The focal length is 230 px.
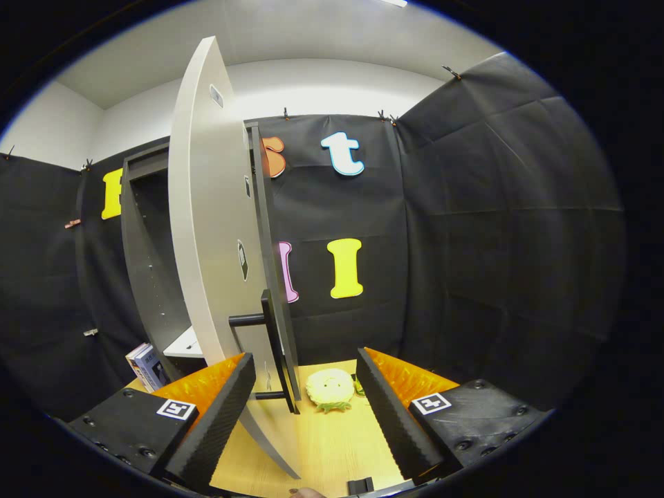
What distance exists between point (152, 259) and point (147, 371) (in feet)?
1.534

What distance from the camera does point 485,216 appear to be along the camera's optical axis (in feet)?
2.142

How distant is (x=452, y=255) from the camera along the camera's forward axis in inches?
33.03

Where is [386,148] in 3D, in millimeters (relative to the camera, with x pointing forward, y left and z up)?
(1055, -301, 599)

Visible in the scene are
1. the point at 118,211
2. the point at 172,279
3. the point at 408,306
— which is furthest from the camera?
the point at 408,306

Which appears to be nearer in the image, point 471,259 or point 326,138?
point 471,259

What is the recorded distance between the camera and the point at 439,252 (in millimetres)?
912

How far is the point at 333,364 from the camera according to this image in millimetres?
845

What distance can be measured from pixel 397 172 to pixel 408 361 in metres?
1.178

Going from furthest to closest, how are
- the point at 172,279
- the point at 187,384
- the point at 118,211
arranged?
1. the point at 118,211
2. the point at 172,279
3. the point at 187,384

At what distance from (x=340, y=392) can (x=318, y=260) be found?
64.4 cm

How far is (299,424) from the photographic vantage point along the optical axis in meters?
0.472

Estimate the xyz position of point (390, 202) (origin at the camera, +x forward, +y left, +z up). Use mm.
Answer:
(1072, -291, 262)

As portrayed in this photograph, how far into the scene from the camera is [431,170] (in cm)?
87.2

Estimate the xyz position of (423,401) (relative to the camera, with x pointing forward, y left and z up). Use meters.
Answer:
(0.066, -0.040, -0.069)

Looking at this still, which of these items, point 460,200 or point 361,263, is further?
point 361,263

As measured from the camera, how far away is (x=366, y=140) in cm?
103.3

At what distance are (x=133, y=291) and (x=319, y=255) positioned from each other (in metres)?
0.764

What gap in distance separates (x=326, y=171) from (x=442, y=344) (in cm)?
106.4

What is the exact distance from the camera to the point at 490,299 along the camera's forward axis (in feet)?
2.131

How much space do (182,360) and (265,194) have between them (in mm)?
618

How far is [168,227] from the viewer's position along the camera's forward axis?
1.966ft

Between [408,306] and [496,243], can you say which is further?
[408,306]
